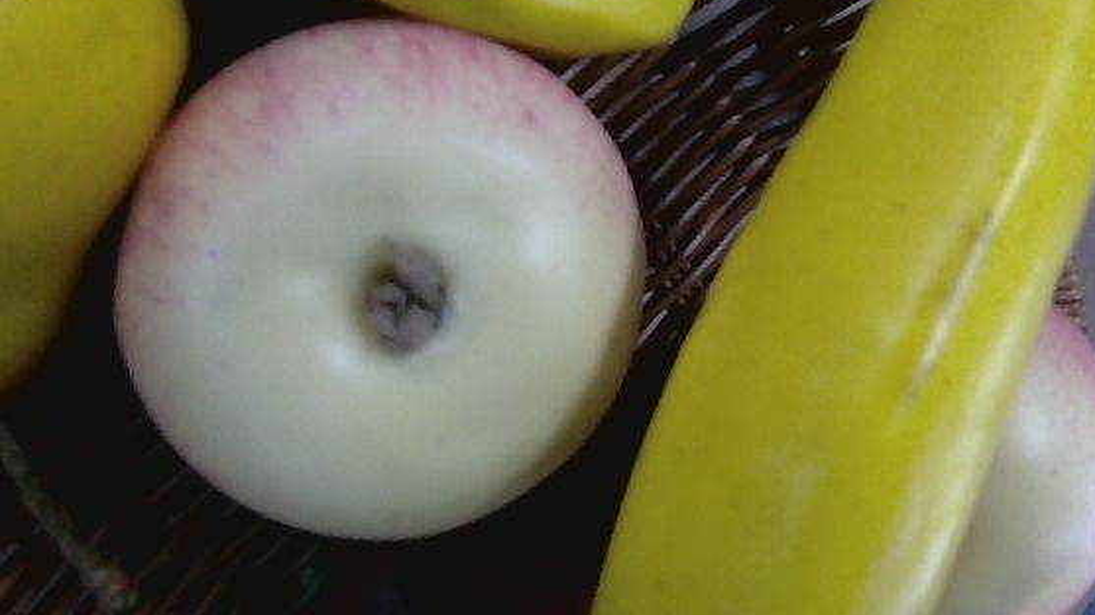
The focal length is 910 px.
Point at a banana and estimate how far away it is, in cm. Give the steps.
Position in the image: (822, 435)
Endpoints: (711, 295), (1008, 403)
Span in the image = sqrt((1008 - 711)^2 + (403 - 295)^2) = 316 px
Actual span ≈ 3.8 cm
Depth = focal length * actual span / span in the image = 910 * 3.8 / 316 = 10.9 cm
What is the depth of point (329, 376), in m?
0.114
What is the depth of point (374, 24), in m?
0.127
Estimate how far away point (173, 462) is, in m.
0.178
